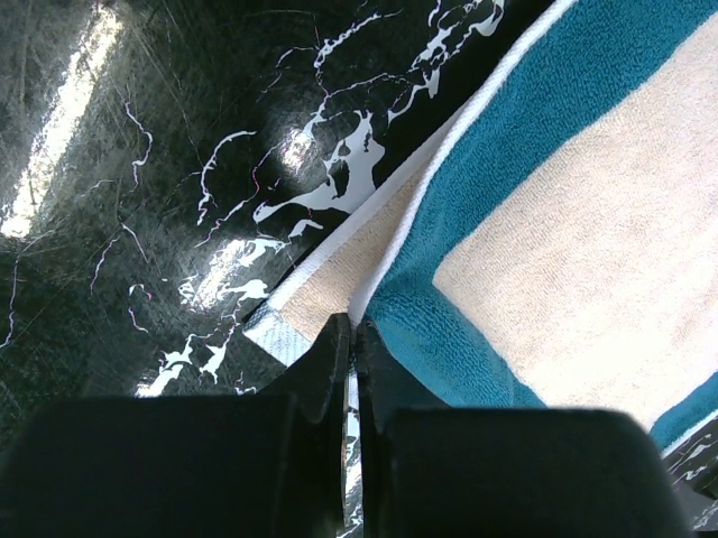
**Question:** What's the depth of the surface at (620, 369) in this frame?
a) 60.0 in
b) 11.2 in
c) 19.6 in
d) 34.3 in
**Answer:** b

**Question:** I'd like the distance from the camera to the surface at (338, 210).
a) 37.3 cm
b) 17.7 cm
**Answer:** b

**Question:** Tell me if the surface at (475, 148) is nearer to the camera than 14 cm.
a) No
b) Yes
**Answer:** a

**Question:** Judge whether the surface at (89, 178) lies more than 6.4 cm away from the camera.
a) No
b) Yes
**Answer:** b

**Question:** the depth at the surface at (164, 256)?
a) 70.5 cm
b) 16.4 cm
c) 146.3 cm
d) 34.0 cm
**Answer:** b

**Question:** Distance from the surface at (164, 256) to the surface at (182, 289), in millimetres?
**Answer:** 16 mm.

